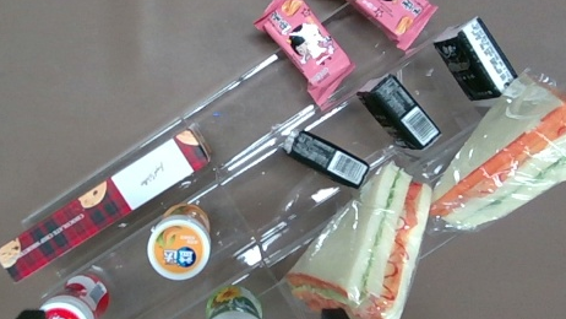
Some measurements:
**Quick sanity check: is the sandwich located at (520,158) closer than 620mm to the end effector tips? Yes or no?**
Yes.

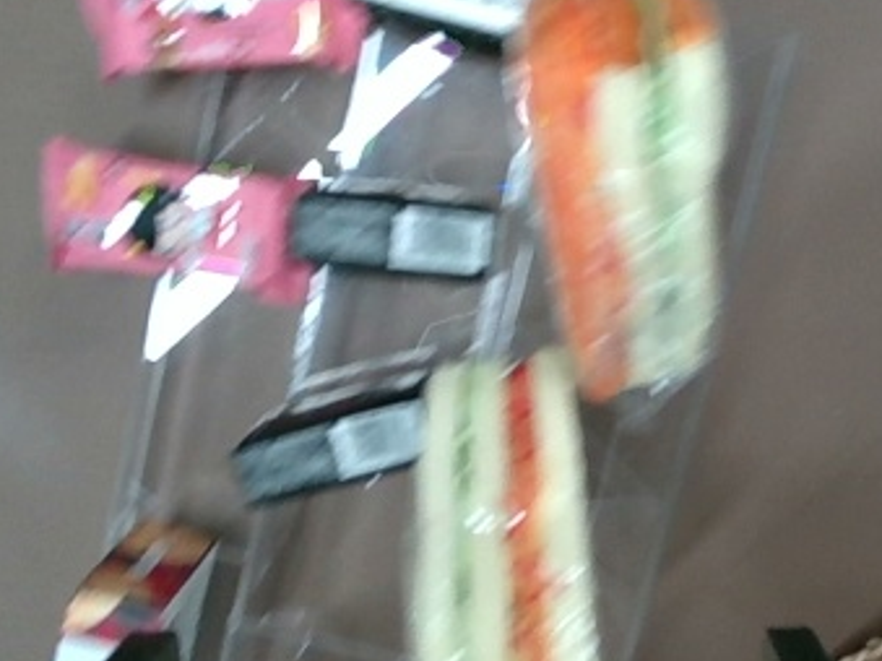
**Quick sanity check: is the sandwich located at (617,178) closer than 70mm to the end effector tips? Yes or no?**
No.

